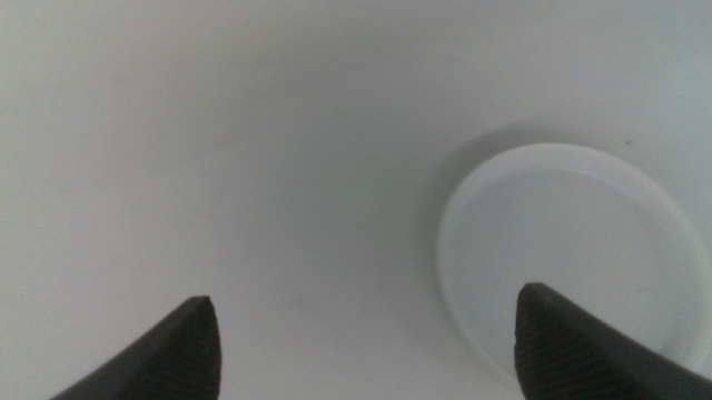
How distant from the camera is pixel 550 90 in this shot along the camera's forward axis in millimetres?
452

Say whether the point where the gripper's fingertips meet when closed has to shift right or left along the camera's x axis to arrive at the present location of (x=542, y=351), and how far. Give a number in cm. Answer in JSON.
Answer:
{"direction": "right", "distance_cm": 3.5}

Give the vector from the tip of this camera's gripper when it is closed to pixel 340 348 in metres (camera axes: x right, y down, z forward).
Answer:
(-0.014, 0.069, 0.222)

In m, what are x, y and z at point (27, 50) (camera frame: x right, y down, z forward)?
(-0.275, -0.126, 0.423)

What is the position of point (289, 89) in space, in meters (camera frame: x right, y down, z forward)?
(-0.055, -0.093, 0.424)

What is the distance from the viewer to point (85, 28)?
0.437 meters

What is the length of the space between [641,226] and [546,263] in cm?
8.8

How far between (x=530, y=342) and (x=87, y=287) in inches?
12.76

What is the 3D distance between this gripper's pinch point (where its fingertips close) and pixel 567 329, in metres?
0.044

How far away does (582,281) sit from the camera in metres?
0.367

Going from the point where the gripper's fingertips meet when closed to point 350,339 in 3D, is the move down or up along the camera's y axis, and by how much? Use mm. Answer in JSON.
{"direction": "down", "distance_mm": 64}

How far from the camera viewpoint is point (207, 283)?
35.4 centimetres

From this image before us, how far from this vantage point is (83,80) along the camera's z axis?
16.33 inches

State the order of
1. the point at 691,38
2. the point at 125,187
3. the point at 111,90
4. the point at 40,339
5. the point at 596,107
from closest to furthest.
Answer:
1. the point at 40,339
2. the point at 125,187
3. the point at 111,90
4. the point at 596,107
5. the point at 691,38

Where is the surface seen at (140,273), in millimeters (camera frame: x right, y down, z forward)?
(-150, 52, 353)

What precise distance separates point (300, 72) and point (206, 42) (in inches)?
3.38

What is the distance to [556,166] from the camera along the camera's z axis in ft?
1.357

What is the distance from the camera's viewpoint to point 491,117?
43.3cm

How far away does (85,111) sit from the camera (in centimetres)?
40.3

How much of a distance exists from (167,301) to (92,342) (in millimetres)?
52

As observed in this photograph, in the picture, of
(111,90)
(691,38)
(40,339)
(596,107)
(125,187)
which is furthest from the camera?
(691,38)

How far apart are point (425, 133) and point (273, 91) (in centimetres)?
13.2

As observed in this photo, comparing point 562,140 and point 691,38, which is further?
point 691,38

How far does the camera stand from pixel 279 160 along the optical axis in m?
0.397

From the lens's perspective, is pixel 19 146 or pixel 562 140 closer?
pixel 19 146

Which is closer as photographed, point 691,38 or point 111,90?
point 111,90

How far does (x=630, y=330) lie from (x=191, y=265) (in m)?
0.310
